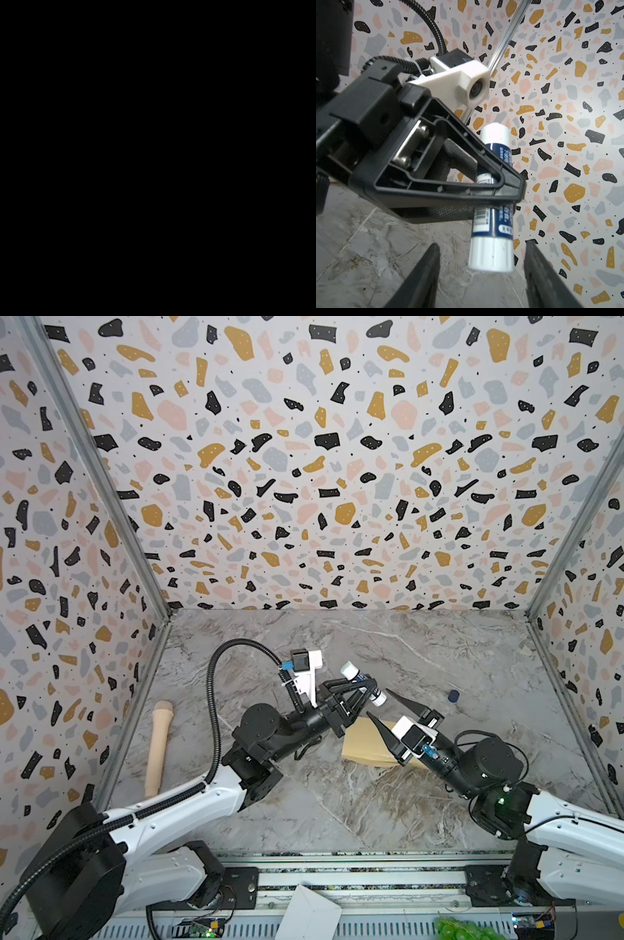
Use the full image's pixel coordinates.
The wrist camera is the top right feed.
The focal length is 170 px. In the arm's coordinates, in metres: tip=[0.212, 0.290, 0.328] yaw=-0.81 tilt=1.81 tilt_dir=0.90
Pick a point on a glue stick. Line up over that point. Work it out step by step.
Glue stick: at (492, 213)
Where the gripper would land: (480, 250)
Gap right in the picture: about -0.002 m
Gap up in the picture: about 0.008 m
Picture right, in the arm's axes = (cos(yaw), sin(yaw)) = (cos(-0.81), sin(-0.81)) = (0.689, -0.724)
Picture up, in the arm's axes = (-sin(yaw), cos(yaw)) = (0.724, 0.689)
Move = gap right * picture right + gap up * picture up = -0.002 * (0.689, -0.724) + 0.008 * (0.724, 0.689) = (0.004, 0.007) m
Goal = tip + move = (0.212, 0.290) + (0.004, 0.007) = (0.216, 0.297) m
Distance to move = sqrt(0.004^2 + 0.007^2) = 0.008 m
Lined up to begin with (within 0.02 m)? 0.008 < 0.02, so yes
